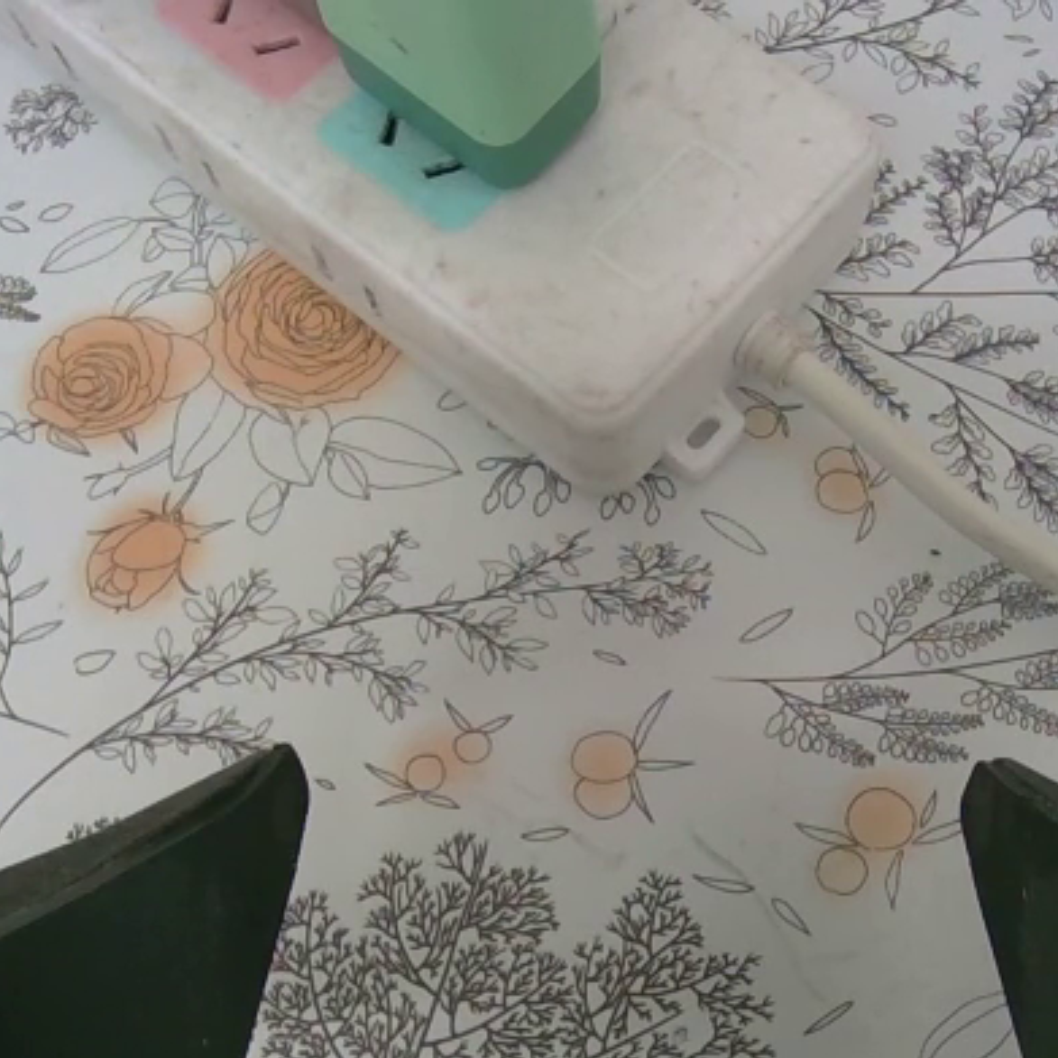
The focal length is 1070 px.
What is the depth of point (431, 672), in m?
0.187
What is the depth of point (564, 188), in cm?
18.0
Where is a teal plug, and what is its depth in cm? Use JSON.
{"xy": [493, 79], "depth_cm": 15.5}
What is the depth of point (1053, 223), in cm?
21.4
